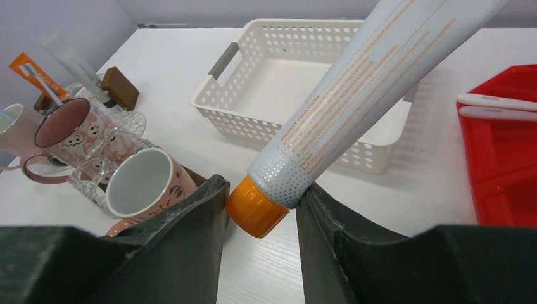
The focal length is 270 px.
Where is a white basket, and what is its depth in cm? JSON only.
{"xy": [261, 80], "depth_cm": 51.3}
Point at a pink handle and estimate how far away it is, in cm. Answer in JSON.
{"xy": [36, 152], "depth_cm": 36.4}
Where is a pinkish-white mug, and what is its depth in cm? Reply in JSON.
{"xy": [75, 126], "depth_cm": 37.9}
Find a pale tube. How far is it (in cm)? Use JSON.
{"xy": [413, 31], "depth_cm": 10.2}
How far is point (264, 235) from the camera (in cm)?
13.4
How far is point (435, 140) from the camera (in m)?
0.35
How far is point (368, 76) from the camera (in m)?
0.11
